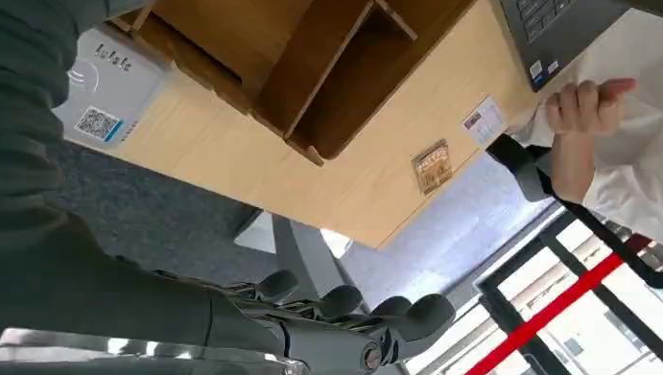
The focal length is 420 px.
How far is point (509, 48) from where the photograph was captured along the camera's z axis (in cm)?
50.6

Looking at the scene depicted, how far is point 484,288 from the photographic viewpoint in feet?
11.086

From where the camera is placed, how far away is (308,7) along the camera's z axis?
280 millimetres

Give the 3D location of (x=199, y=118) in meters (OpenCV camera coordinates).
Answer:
(-0.116, -0.061, 0.370)

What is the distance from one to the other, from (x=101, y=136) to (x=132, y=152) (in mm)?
52

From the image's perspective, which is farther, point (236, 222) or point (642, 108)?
point (236, 222)

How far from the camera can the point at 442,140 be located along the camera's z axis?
1.864 feet

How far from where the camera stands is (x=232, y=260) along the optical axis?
5.782 ft

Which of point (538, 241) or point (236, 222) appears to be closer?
point (236, 222)

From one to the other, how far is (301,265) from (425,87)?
3.396 feet

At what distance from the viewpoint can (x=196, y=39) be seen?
0.276 metres

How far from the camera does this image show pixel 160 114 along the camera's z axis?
349mm

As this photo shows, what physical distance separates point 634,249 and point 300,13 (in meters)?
1.087

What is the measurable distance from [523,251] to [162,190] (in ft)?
9.691

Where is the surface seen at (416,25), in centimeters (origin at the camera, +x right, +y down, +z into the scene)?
(5.4, -10.2, 26.2)

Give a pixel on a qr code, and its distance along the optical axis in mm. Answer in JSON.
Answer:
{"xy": [98, 124], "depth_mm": 304}

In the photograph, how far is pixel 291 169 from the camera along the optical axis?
47.0 centimetres

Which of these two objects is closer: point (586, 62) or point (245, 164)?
point (245, 164)
